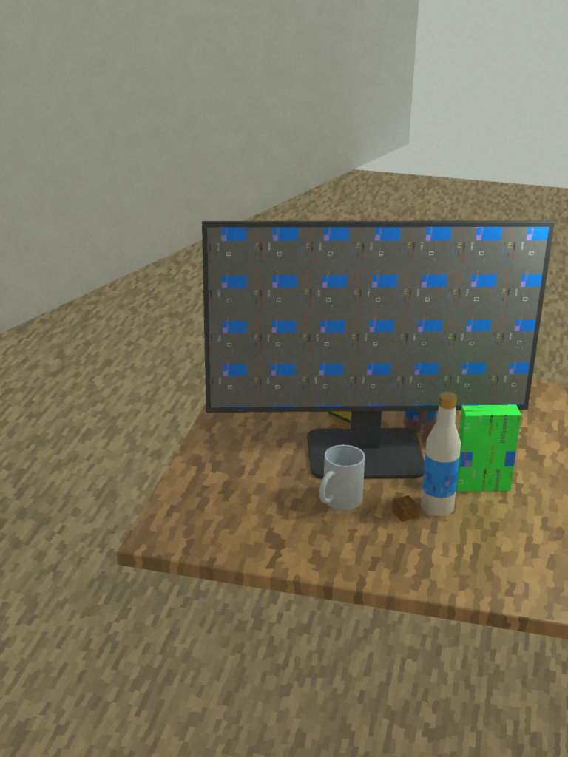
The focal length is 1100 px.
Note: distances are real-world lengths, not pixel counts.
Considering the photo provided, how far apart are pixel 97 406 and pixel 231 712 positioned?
5.299 feet

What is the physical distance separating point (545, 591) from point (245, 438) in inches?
26.80

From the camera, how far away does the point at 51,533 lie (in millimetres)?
3405

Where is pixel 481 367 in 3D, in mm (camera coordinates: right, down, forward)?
(370, -21, 2053)

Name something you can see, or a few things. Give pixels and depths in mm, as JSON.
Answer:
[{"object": "box", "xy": [487, 447], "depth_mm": 1991}, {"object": "bottle", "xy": [441, 460], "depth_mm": 1910}]

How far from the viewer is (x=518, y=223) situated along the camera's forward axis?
1.917m

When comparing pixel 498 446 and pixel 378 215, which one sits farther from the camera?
pixel 378 215

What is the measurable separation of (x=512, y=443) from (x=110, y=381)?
8.251ft

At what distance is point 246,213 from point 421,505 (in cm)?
400.4

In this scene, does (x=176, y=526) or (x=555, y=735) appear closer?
(x=176, y=526)

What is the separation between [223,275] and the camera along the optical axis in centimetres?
194.0

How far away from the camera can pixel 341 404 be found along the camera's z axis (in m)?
2.078

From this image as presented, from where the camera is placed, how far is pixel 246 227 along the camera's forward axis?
1.898 m

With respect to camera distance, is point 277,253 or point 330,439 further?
point 330,439

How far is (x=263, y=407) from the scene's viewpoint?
2.075 m

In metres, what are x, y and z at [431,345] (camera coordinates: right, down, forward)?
(0.273, -0.061, 2.026)

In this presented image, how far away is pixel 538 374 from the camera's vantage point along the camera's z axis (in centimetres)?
436.1

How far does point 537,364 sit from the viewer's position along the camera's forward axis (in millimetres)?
4438
